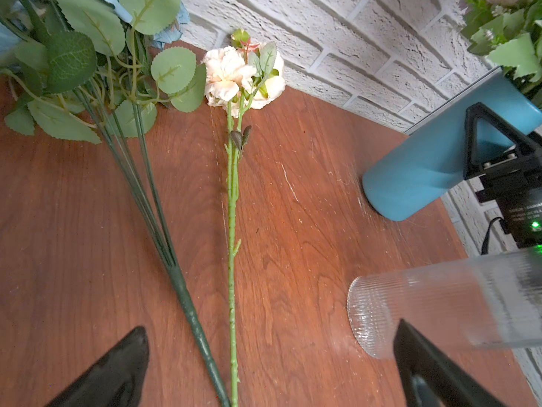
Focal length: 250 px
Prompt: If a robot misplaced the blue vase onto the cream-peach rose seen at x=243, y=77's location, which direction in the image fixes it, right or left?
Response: right

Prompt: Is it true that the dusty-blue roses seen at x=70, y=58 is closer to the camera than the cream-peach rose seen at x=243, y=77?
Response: yes

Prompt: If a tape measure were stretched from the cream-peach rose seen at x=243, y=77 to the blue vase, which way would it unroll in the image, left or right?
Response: right

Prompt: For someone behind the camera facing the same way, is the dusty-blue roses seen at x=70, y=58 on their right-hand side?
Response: no

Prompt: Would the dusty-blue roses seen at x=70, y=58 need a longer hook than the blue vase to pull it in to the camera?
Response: no

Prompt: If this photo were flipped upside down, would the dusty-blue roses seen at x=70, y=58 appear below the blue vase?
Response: yes

